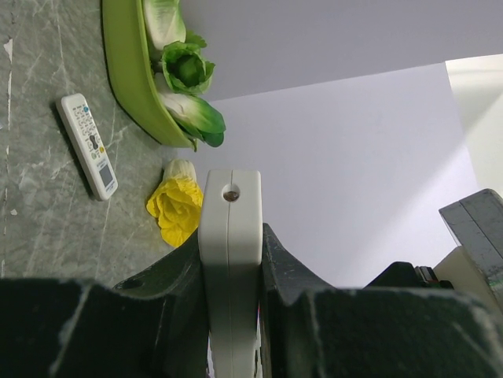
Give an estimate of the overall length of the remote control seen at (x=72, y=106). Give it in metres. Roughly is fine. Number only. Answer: 0.13
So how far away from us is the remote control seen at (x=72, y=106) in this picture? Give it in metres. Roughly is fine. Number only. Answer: 0.35
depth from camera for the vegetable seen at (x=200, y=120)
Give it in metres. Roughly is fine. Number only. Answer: 0.63
